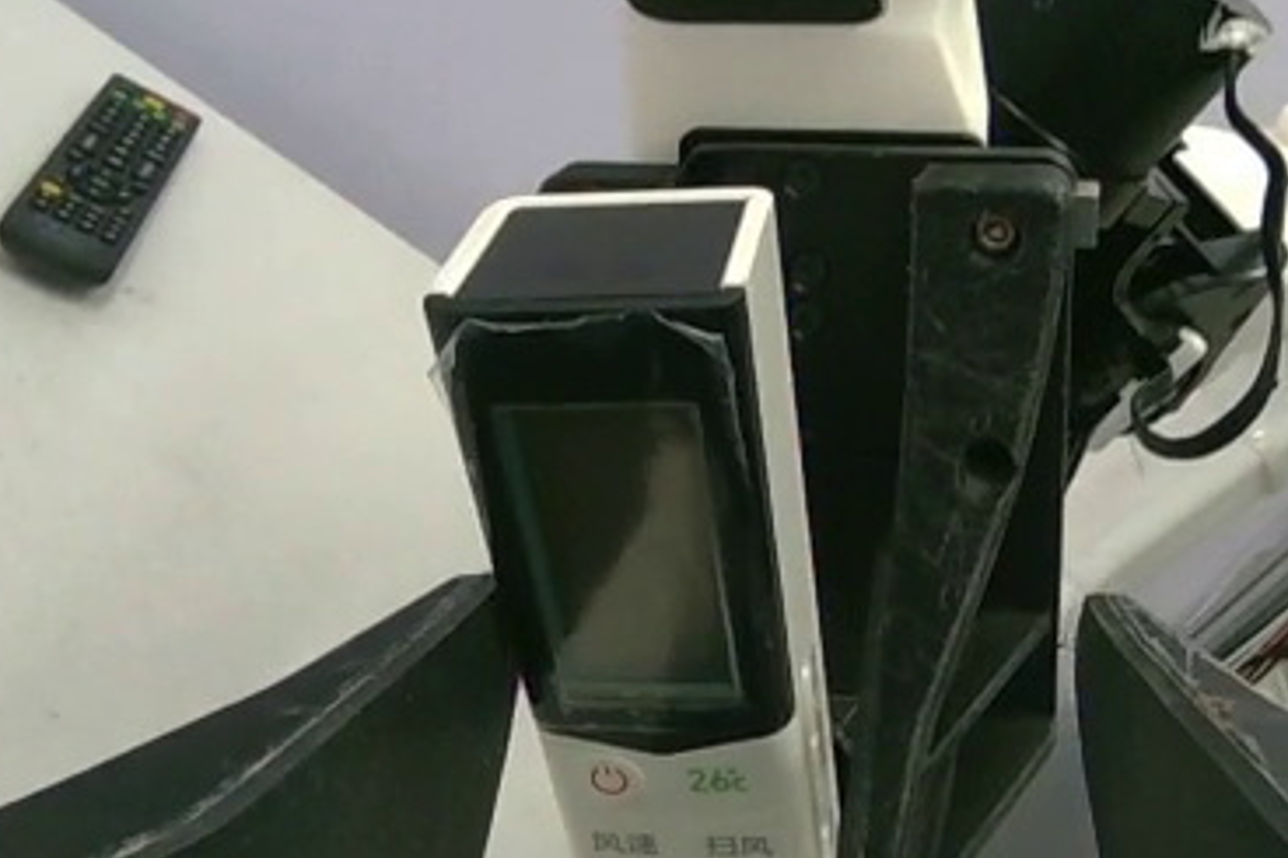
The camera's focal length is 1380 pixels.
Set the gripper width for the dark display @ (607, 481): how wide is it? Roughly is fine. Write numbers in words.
Two centimetres

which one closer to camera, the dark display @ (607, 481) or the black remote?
The dark display

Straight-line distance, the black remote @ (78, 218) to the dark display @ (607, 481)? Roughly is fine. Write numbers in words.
Fifty-six centimetres

